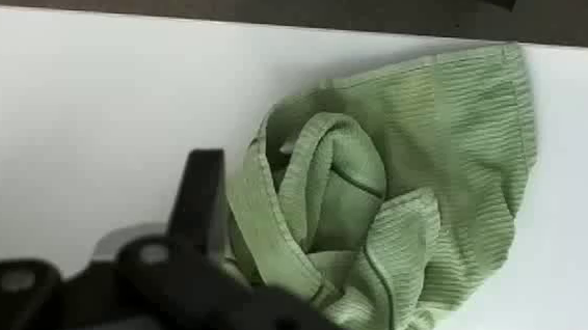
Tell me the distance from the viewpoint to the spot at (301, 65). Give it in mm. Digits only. 601
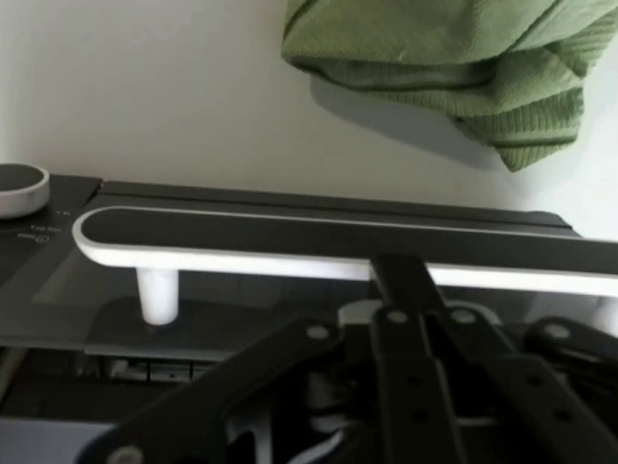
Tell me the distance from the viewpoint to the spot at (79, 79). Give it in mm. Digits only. 342
